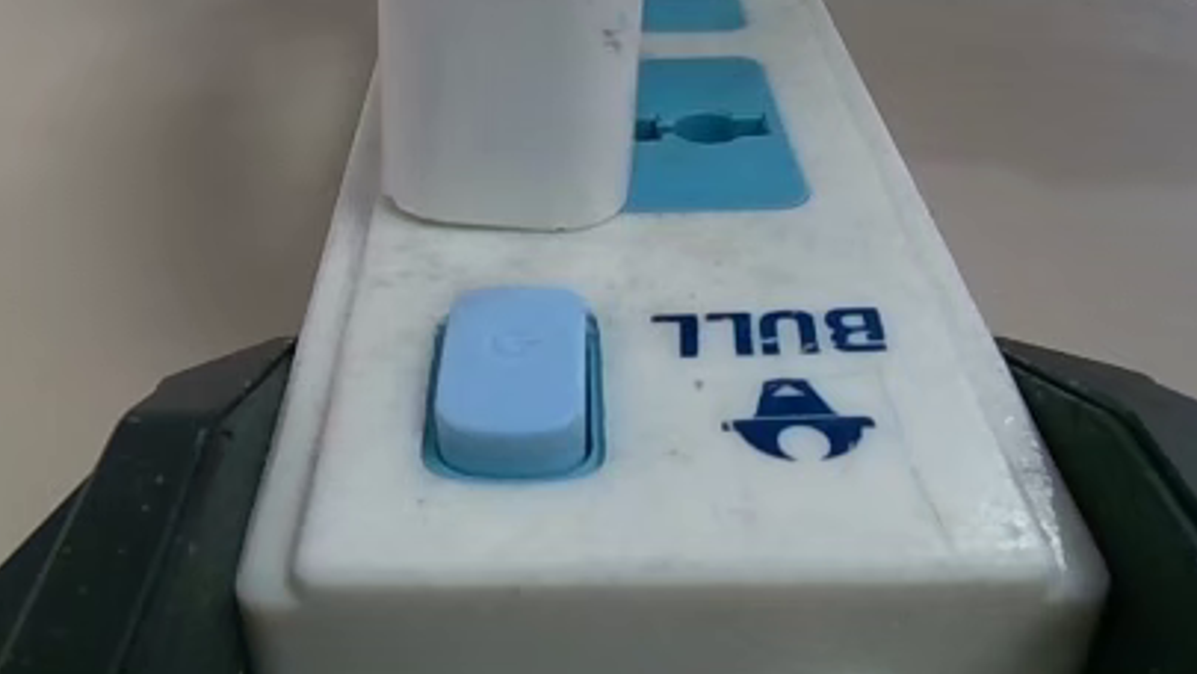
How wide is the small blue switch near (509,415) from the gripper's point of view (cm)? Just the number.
1.1

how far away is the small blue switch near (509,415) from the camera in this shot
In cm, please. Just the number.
8.2

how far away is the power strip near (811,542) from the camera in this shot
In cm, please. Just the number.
7.6

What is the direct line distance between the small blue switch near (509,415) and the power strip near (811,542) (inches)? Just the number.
0.9

